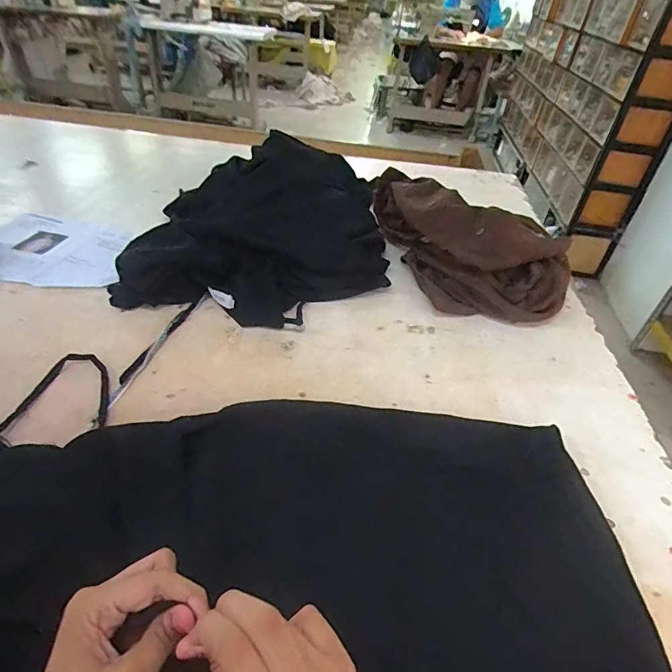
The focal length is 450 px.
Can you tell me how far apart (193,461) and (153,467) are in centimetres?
3.5

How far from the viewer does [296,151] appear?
790 mm

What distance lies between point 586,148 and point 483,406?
1.996 m

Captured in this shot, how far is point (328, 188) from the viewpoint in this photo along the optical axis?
795mm

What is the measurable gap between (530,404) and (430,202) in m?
0.384

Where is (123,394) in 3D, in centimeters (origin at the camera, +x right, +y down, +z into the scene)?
(-24.7, 6.7, 52.2)

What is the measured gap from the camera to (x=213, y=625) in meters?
0.232

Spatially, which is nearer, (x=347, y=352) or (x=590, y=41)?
(x=347, y=352)

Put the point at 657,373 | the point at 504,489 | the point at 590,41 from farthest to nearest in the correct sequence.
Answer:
the point at 590,41
the point at 657,373
the point at 504,489

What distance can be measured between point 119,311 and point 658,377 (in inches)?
69.43

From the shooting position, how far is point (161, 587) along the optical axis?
0.265 meters

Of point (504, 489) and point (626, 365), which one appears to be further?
point (626, 365)

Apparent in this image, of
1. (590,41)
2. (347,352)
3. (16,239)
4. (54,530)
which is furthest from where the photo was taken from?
(590,41)

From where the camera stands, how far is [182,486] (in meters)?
0.411

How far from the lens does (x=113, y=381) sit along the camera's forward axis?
20.72 inches

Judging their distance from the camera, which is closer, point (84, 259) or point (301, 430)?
point (301, 430)

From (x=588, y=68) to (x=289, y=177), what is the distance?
81.21 inches

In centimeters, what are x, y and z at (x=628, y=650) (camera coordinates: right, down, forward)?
(22.3, 24.0, 34.3)

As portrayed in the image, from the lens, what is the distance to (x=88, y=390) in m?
0.516

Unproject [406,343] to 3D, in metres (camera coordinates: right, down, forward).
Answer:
(0.098, 0.010, 0.629)

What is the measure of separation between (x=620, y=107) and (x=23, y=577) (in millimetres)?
2292

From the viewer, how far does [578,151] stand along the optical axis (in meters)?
2.082

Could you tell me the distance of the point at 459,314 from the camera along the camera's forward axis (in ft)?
2.242
